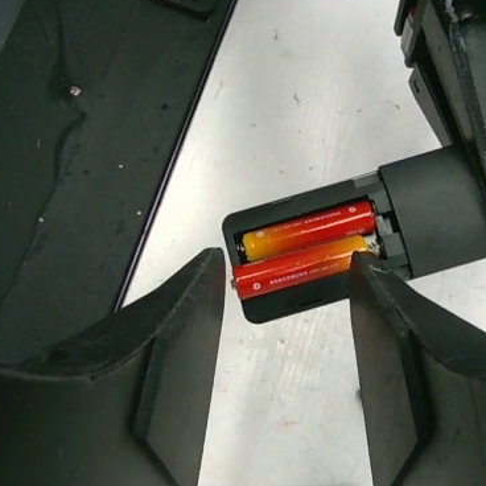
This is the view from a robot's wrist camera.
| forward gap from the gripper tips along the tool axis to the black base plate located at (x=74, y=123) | 185 millimeters |
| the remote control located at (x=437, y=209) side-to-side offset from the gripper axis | 47 millimeters to the right |
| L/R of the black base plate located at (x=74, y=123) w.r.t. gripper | Left |
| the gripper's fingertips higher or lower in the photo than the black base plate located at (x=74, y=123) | Lower |
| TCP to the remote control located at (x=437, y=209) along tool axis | 21 millimeters |
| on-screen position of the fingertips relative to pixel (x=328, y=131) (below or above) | Below |
